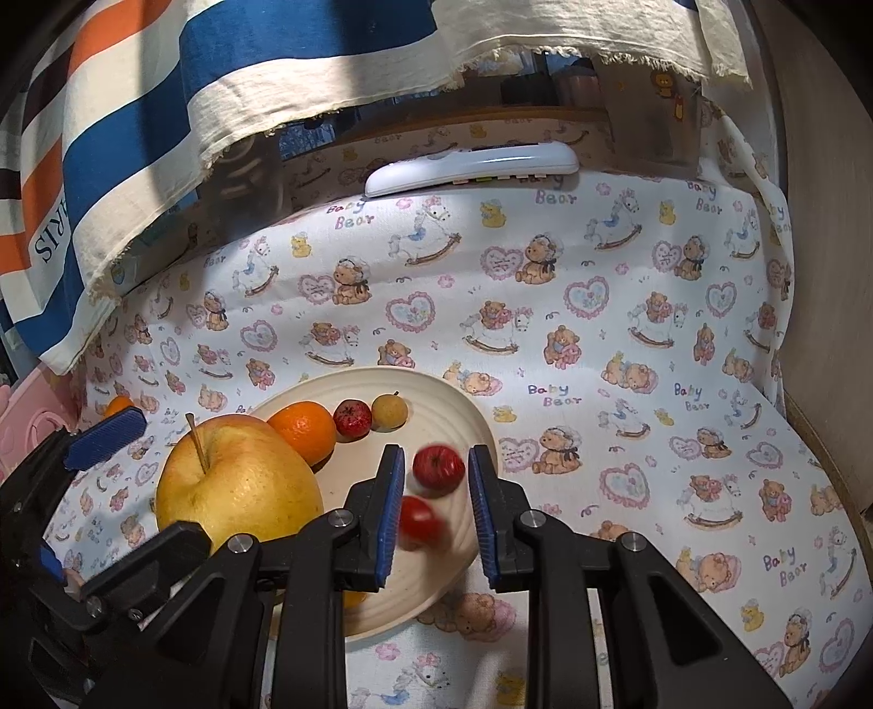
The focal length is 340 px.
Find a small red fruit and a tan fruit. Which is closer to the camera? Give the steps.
Small red fruit: at (437, 467), depth ≈ 16.7 cm
Tan fruit: at (390, 410), depth ≈ 21.5 cm
Compare the depths: 16.7 < 21.5
Closer: small red fruit
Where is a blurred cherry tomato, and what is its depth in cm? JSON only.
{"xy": [419, 522], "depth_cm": 14.3}
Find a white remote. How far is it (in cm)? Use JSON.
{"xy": [472, 167], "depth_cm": 17.5}
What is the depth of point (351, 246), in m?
0.208
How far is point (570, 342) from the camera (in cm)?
24.2
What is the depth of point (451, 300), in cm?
23.3
